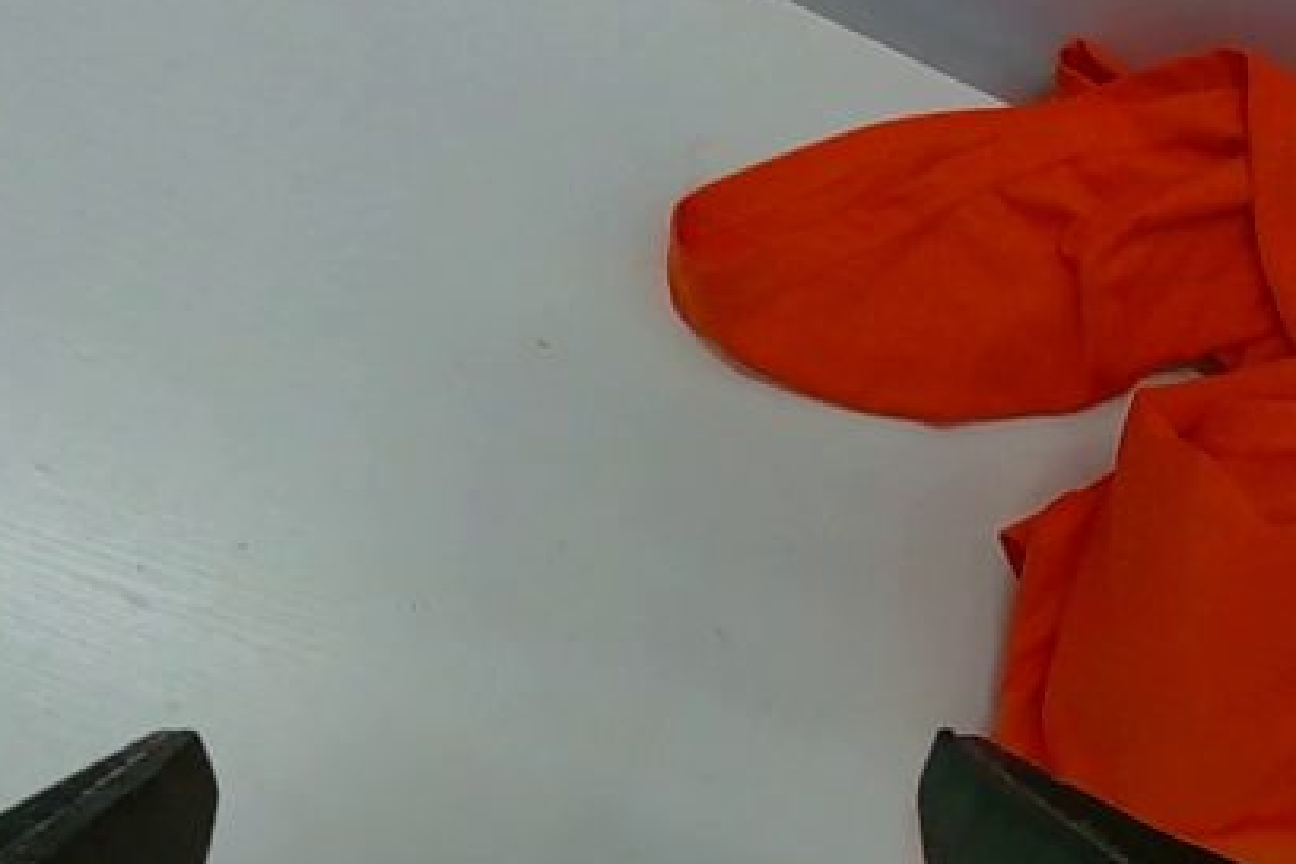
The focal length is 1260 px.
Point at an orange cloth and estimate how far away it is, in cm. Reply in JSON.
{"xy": [973, 265], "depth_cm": 46.7}
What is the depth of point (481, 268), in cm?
44.3
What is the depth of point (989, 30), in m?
0.49
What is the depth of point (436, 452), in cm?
43.2
